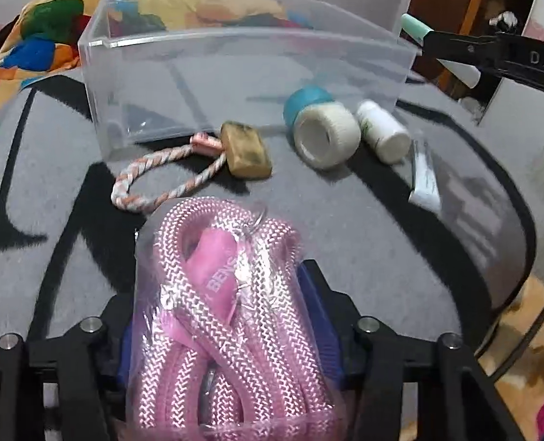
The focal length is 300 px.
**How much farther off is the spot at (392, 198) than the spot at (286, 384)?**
10.9 cm

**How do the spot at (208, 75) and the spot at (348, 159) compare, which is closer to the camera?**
The spot at (208, 75)

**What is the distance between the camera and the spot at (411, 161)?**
21.6 cm

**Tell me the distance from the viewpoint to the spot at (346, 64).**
18.8 cm

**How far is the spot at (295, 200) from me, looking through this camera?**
16.7 cm

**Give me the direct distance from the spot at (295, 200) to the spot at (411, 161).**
11.5 cm

